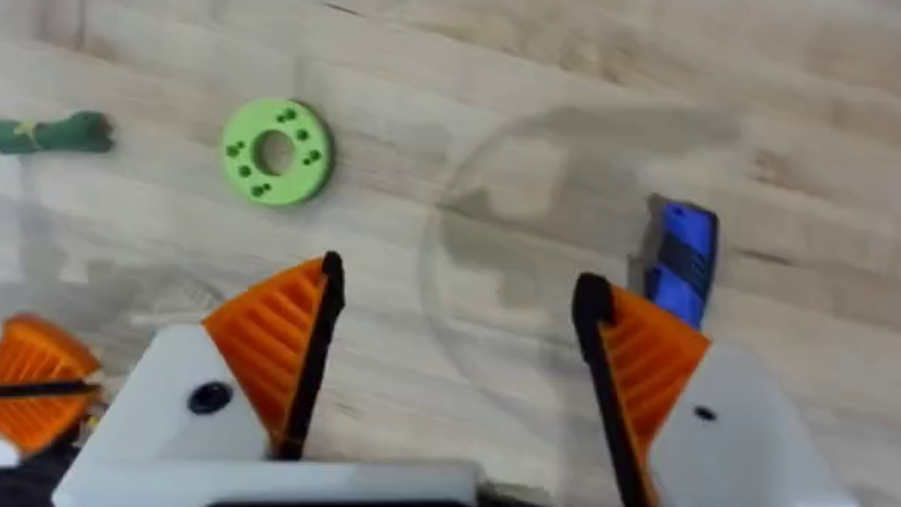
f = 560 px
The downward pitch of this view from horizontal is 79 deg.
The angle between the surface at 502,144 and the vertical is 90 deg.
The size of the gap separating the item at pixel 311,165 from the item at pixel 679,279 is 26.3cm.
